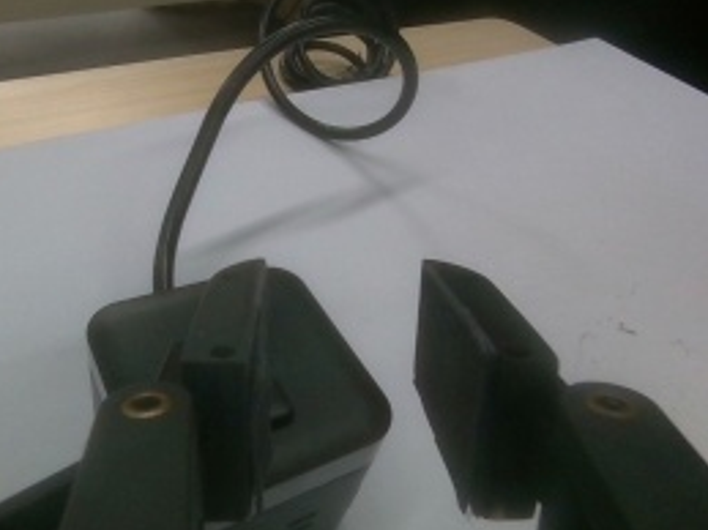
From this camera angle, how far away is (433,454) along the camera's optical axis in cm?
20.1

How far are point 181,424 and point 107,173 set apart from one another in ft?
0.744

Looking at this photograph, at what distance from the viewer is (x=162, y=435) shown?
0.064 meters

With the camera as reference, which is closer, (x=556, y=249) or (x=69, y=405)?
(x=69, y=405)

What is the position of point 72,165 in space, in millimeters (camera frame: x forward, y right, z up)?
(262, -130, 46)

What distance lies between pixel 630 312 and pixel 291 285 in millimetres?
189

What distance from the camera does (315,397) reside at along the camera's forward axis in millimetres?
136

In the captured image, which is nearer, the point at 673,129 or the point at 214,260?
the point at 214,260

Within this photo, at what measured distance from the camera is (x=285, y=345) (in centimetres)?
14.4

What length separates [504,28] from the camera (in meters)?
0.599

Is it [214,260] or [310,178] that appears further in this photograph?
[310,178]

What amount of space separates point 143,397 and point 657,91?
0.530m

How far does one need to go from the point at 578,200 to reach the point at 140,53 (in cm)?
144.8

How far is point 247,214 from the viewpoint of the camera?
0.876 feet

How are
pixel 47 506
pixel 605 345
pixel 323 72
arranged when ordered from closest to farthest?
pixel 47 506 → pixel 605 345 → pixel 323 72

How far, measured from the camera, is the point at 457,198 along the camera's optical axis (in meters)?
0.320

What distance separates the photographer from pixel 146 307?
0.143m

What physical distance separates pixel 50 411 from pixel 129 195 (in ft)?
0.366

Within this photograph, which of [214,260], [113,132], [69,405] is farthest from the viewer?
[113,132]

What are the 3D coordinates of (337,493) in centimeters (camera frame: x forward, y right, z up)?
(14.5, -0.4, -5.6)

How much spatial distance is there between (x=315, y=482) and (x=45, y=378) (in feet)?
0.348

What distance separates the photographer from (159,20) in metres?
1.643

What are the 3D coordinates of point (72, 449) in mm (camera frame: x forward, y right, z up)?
(169, -85, -56)
